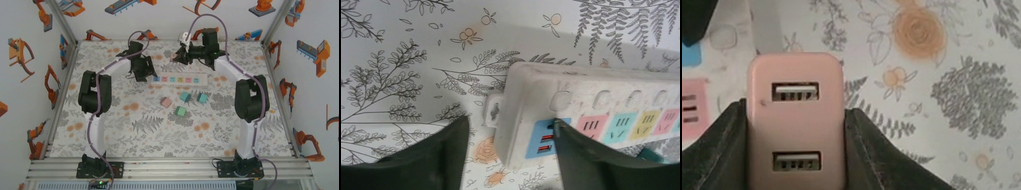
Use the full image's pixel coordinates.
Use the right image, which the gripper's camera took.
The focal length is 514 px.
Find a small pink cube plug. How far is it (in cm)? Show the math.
Position in the image: (796, 93)
Opposite edges: (749, 129), (843, 128)
Size in the image = √((843 - 749)² + (129 - 128)²) = 94 px
True size ≈ 2.4 cm
Depth = focal length · true size / size in the image = 514 · 2.4 / 94 = 13.1 cm
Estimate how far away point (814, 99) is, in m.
0.13
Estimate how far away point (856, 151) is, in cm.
11.0
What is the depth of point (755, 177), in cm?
12.7
